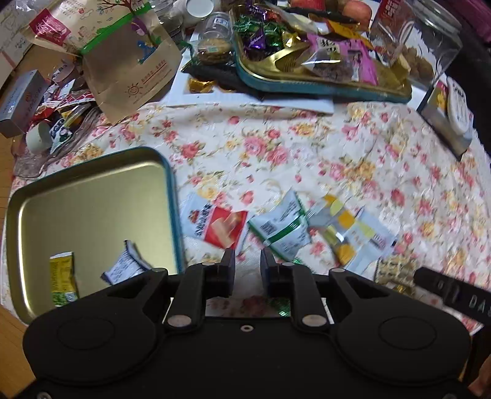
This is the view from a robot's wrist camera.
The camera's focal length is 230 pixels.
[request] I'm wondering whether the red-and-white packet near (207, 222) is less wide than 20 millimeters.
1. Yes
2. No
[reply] 2.
